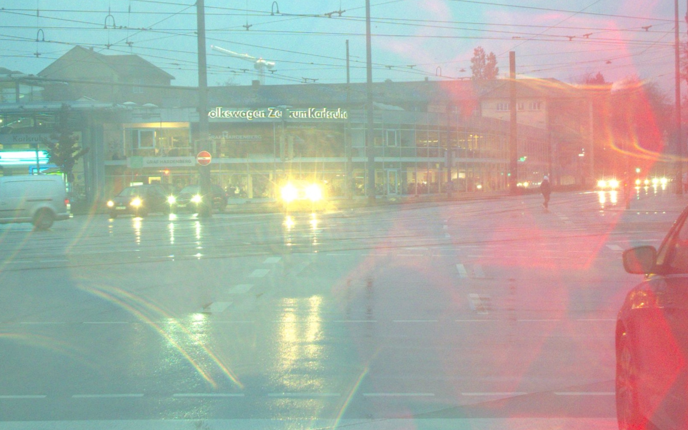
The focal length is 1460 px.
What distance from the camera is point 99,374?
11896 mm

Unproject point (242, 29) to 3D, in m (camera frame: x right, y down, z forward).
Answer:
(-4.20, -7.60, 60.21)

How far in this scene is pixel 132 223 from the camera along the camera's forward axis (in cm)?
6008

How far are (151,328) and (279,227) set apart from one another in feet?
22.0

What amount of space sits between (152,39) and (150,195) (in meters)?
6.37

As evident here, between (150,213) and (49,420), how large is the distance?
51262 millimetres

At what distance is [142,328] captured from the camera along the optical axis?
60089mm

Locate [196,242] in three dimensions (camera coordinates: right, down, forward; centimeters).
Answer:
(-611, 114, 6049)

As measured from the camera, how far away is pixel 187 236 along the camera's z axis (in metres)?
60.4

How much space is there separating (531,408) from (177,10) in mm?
51290

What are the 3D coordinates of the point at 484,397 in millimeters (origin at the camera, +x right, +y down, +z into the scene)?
(1040, 1342, 10830)

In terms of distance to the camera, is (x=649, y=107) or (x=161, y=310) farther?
(x=161, y=310)

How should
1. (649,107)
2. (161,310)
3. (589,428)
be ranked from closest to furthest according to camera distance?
(589,428), (649,107), (161,310)

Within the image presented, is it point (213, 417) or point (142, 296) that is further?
point (142, 296)

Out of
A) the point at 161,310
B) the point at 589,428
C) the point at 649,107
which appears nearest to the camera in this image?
the point at 589,428

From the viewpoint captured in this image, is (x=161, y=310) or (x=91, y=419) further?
(x=161, y=310)

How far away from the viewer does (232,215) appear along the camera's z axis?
199 feet

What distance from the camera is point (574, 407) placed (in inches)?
404

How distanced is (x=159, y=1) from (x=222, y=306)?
1273 cm

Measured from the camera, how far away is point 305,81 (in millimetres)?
60486

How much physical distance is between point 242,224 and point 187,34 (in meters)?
8.14

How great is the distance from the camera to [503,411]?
10046mm

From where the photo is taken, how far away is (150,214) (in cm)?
6026
